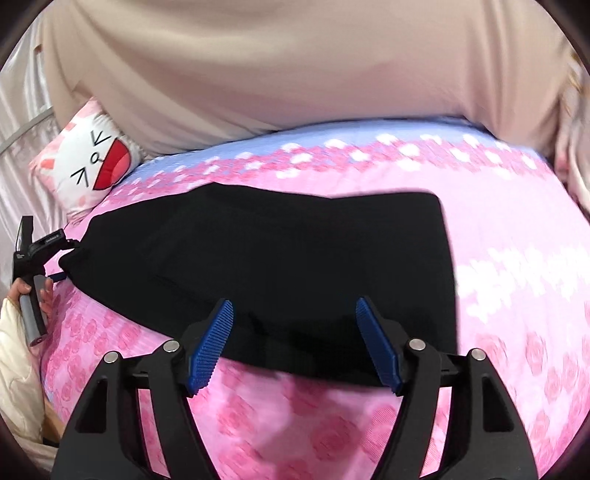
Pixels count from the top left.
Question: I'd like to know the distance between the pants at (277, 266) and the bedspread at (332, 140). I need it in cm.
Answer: I'd say 30.3 cm.

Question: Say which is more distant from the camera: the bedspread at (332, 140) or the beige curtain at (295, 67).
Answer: The bedspread is further.

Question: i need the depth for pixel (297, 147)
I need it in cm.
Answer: Roughly 40.7 cm.

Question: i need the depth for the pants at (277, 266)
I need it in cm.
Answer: About 19.4 cm from the camera.

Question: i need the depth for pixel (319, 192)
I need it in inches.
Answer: Approximately 11.3 in.

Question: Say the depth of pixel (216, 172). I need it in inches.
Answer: Around 16.3 in.

